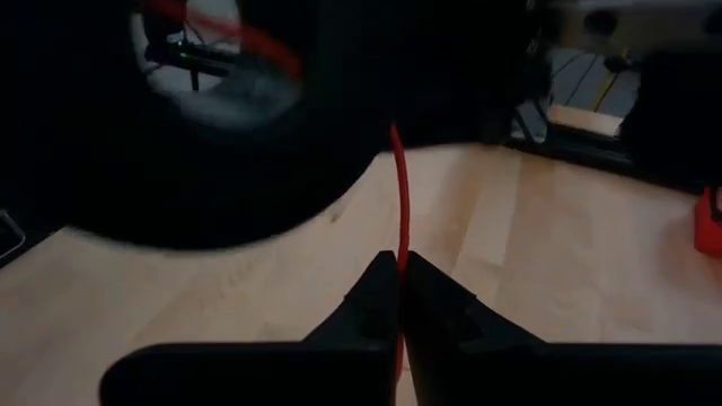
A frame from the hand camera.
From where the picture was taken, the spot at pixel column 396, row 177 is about 0.448 metres away.
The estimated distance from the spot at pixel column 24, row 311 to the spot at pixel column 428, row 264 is 0.363 metres.
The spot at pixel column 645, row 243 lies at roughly 0.383 metres from the camera.
